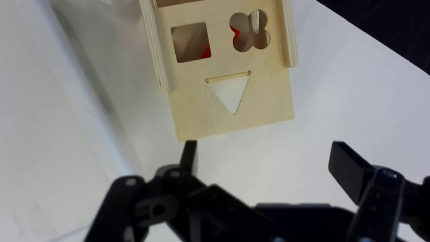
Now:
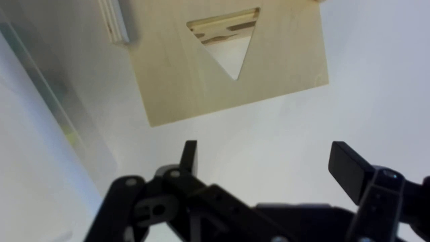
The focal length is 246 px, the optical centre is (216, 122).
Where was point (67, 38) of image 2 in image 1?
[113, 71]
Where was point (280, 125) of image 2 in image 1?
[268, 141]
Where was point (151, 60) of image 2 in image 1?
[182, 100]
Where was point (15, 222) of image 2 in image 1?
[85, 200]
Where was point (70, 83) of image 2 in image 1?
[112, 103]
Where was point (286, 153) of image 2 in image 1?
[272, 162]
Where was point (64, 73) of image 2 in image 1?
[108, 96]
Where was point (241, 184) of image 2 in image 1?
[236, 185]
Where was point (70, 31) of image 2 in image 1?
[115, 66]
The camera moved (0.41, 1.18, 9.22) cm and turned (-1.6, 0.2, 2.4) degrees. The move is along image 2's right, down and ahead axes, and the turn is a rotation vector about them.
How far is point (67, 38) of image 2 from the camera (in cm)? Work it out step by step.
Same point in image 1: (113, 71)
Lens distortion: small
Without the rotation = (113, 71) rotated by (1.6, -0.2, -2.4) degrees = (109, 68)
Disparity in x = 109 - 67 = 42 px
Pixels from centre = 109 - 216 = -107 px
Depth = (focal length * move right - pixels from centre * move ahead) / disparity = (246 * 0.41 - (-107) * 9.22) / 42 = (100.86 - (-986.54)) / 42 = 1087.4 / 42 = 25.9 cm
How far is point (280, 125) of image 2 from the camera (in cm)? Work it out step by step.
Same point in image 1: (268, 141)
Lens distortion: small
Without the rotation = (268, 141) rotated by (1.6, -0.2, -2.4) degrees = (268, 132)
Disparity in x = 268 - 280 = -12 px
Pixels from centre = 268 - 216 = 52 px
Depth = (focal length * move right - pixels from centre * move ahead) / disparity = (246 * 0.41 - 52 * 9.22) / (-12) = (100.86 - 479.44) / (-12) = -378.58 / (-12) = 31.5 cm
